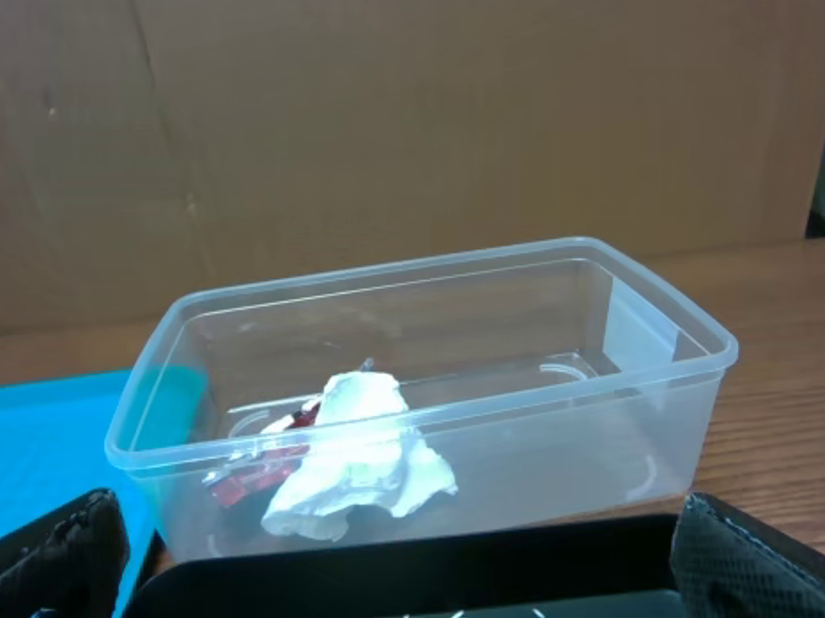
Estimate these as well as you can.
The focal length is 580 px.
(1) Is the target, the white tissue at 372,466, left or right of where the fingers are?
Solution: left
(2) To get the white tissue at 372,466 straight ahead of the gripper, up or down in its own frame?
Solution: down
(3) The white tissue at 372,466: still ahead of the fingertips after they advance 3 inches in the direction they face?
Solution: yes
